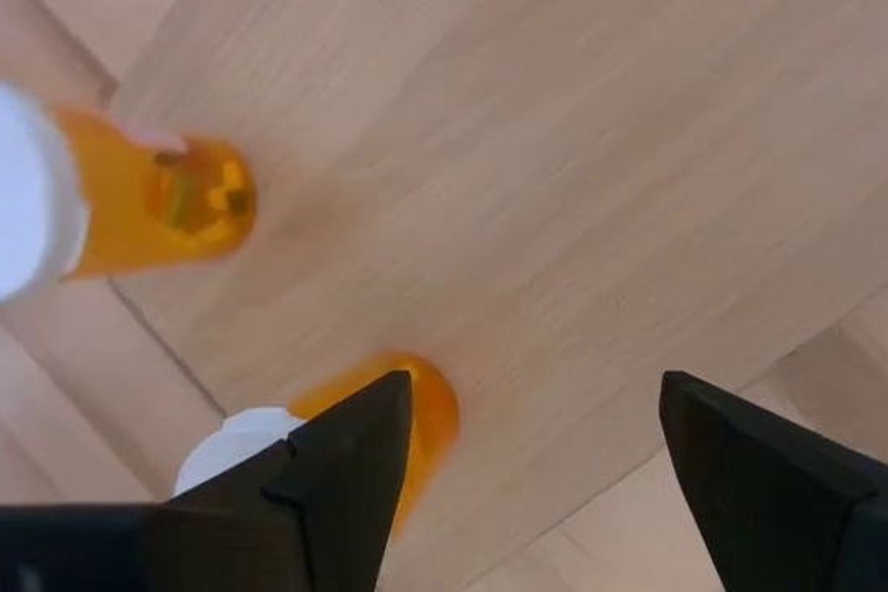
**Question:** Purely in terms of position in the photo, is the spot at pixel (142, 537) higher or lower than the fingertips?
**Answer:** Lower.

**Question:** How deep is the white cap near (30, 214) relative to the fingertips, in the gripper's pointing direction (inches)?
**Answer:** 0.3in.

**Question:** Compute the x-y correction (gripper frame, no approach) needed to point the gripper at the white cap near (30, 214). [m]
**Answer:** Left: 0.102m; up: 0.035m.

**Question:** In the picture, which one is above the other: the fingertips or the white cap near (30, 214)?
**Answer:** The white cap near (30, 214).

